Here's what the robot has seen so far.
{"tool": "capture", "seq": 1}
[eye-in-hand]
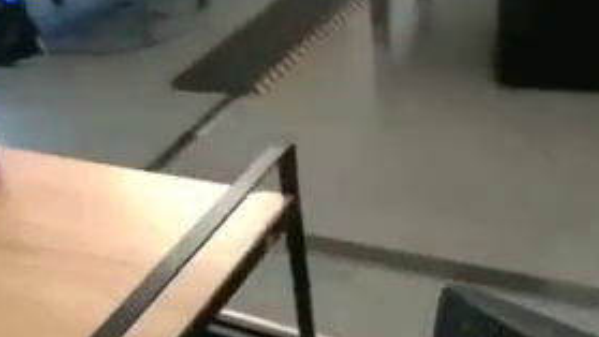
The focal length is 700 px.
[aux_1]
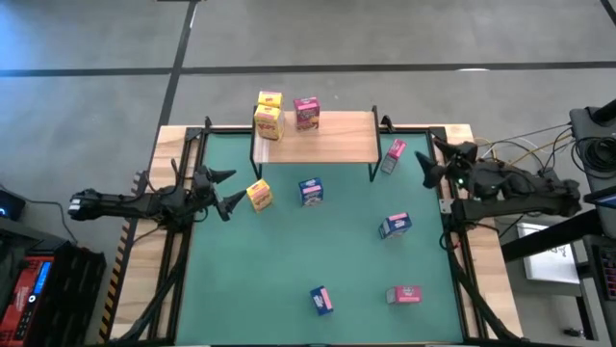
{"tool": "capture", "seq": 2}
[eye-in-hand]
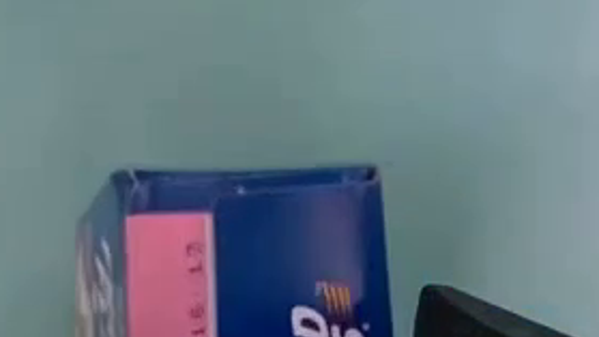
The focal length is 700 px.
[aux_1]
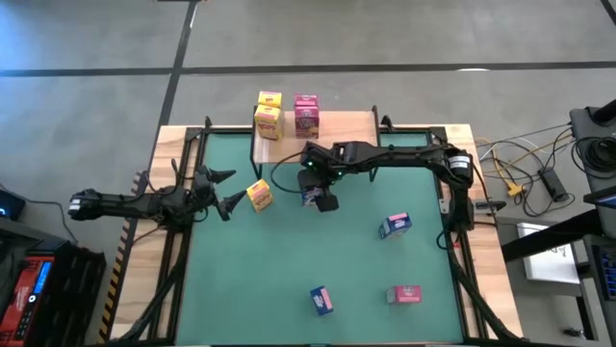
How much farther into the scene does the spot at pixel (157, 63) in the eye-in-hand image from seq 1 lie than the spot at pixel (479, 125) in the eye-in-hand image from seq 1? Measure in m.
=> Approx. 0.72m.
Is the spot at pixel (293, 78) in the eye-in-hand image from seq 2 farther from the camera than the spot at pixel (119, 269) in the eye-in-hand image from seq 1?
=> No.
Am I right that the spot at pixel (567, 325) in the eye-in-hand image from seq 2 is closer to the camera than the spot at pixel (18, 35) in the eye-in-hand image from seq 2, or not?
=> No.
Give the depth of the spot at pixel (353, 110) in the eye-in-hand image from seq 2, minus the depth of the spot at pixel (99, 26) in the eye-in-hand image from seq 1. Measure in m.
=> -3.37m.
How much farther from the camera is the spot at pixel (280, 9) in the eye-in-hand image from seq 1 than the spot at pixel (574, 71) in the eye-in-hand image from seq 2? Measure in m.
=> 3.14m.
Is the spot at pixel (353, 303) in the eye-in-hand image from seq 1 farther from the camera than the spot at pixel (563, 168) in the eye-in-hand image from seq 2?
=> Yes.
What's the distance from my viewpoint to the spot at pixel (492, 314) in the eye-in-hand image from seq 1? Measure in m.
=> Approx. 0.10m.
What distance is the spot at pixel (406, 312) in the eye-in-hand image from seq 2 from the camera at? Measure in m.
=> Approx. 0.24m.
